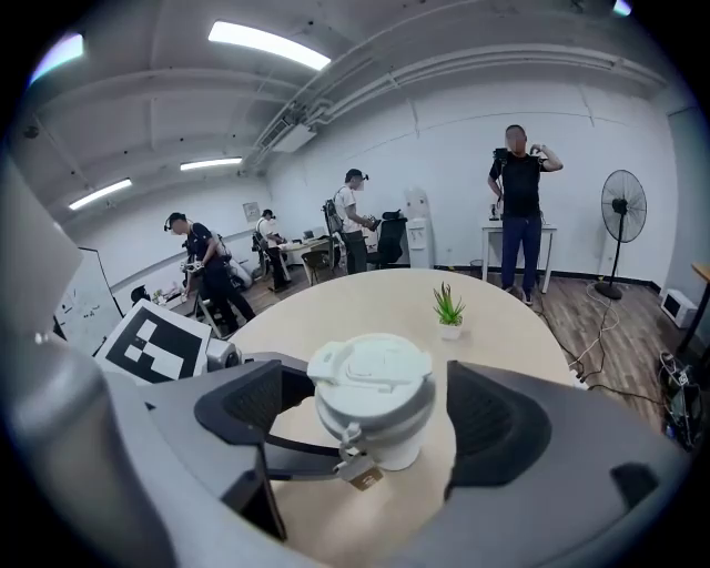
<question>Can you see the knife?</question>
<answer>no</answer>
<question>how far apart point 311,237 and point 408,178
Answer in metres.</question>
<answer>2.36 m</answer>
<question>How far back from the lens is point 366,173? Answer in metres.</question>
<answer>2.50 m</answer>
<question>Give the pixel coordinates of the lid.</question>
<answer>371,372</answer>
